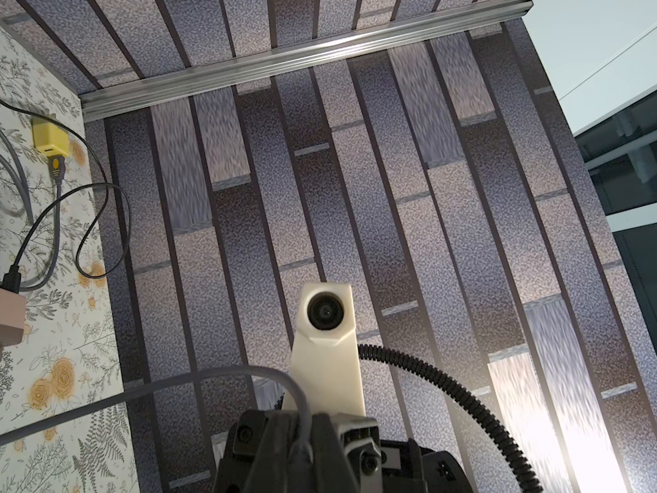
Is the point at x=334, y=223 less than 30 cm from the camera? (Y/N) N
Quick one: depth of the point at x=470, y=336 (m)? 0.666 m
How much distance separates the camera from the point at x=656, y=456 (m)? 0.685 m
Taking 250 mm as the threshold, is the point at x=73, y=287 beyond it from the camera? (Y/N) Y
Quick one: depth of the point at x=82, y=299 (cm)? 46.2 cm
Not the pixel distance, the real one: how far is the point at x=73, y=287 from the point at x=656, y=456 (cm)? 100.5 cm
